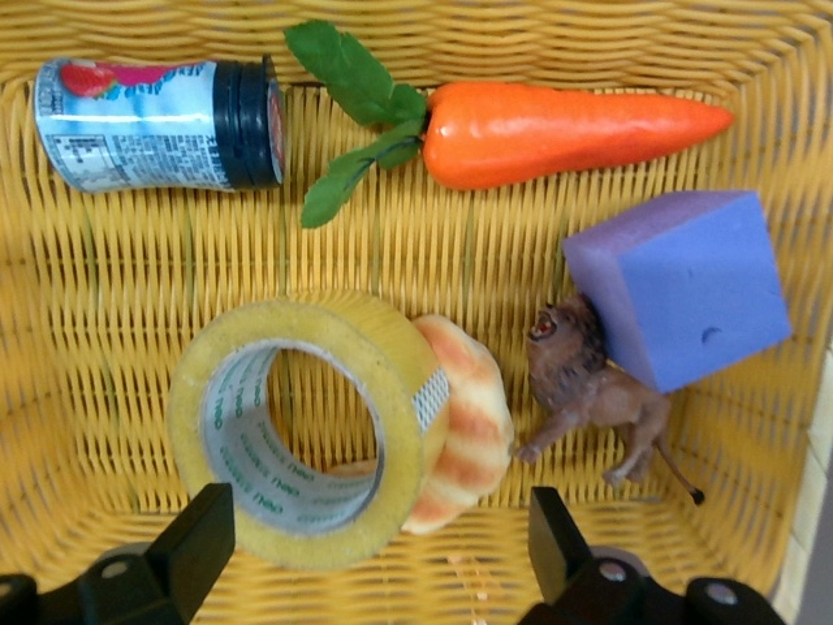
Q1. If the image were wrongly displayed as its mirror image, which way would one look from the small bottle @ (156, 124) to find the tape, right or left?
A1. left

Q2. To crop away whatever lies beyond the orange carrot, on the side opposite the small bottle @ (156, 124), which edge of the image would you trim, left or right?
A2. right

Q3. Someone named the side of the striped croissant toy that the purple block @ (683, 288) is on and got it right. Which side did they name, right or left?
A3. right

Q4. If you cropped inward from the left edge of this photo, which would be cut off first, the purple block @ (683, 288) or the tape?
A4. the tape

Q5. Reading the camera's view from left to right, is the gripper reached before the orange carrot?
A5. yes

